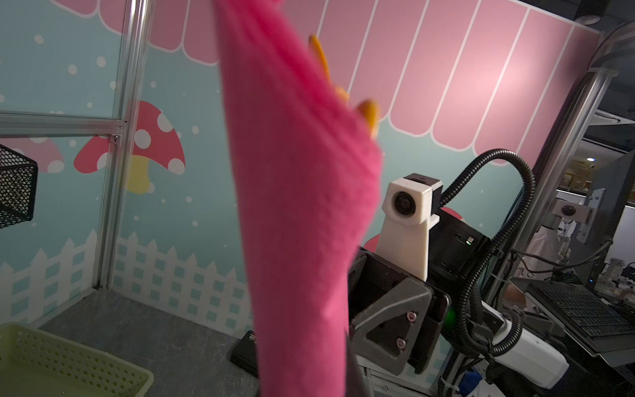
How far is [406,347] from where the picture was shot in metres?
0.192

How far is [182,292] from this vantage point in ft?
2.392

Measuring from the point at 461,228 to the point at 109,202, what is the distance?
0.807 m

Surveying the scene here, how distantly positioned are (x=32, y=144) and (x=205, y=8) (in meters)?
0.438

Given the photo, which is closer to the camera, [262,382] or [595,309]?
[262,382]

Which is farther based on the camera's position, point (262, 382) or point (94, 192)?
point (94, 192)

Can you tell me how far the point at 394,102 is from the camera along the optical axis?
58.0 cm

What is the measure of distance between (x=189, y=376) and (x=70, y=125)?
55.7 centimetres

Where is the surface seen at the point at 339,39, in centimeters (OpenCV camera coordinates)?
(5.1, -33.8, 55.6)

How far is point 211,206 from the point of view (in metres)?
0.667

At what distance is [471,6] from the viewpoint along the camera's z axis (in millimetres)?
530

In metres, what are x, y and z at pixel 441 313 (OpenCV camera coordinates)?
(0.099, 0.086, 0.206)

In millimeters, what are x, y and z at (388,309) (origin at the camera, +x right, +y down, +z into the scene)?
(48, 70, 173)

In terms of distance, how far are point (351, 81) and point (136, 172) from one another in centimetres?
60.3

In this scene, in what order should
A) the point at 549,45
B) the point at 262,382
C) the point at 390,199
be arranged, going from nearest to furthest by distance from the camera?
the point at 262,382 → the point at 390,199 → the point at 549,45

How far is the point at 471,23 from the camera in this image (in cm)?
53.7

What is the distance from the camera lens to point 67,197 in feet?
1.825

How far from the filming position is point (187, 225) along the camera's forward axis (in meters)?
0.682

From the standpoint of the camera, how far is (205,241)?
689 millimetres

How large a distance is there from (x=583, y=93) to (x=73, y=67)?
107.1cm

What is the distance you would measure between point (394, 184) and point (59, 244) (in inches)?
30.12

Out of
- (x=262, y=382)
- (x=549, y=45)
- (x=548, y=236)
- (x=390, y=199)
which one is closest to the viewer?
(x=262, y=382)
